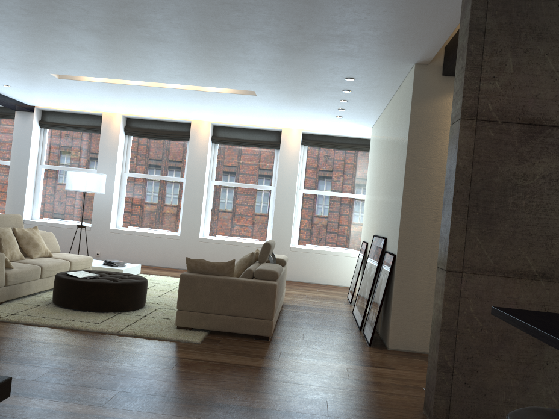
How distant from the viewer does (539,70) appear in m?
3.50

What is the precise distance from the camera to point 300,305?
7.79 metres

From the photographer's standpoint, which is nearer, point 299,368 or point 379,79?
point 299,368

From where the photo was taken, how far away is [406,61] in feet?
18.1

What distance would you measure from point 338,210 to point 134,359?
280 inches

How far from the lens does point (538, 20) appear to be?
3.50m

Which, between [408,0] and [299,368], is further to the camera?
[299,368]

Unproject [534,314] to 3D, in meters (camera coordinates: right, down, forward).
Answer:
(1.18, 0.49, 2.47)

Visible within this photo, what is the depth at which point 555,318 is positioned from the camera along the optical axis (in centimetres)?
240

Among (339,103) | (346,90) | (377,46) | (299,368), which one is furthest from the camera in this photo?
(339,103)

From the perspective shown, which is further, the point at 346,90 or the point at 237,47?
the point at 346,90

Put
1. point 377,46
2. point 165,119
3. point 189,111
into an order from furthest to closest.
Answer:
point 165,119 → point 189,111 → point 377,46

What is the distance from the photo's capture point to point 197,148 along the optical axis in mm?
10767

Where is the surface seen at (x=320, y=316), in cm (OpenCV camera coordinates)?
(55, 142, 708)

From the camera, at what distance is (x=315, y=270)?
10.6 m

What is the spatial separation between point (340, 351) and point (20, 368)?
2.87m

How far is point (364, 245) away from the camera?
8724 millimetres

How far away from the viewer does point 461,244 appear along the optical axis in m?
3.51

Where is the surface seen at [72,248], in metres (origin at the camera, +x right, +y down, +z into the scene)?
(-4.22, 0.80, 10.89)

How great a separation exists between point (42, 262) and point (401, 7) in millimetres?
5252

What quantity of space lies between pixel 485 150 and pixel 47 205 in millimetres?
9980

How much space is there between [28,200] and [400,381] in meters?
9.23

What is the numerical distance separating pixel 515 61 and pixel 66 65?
581 centimetres
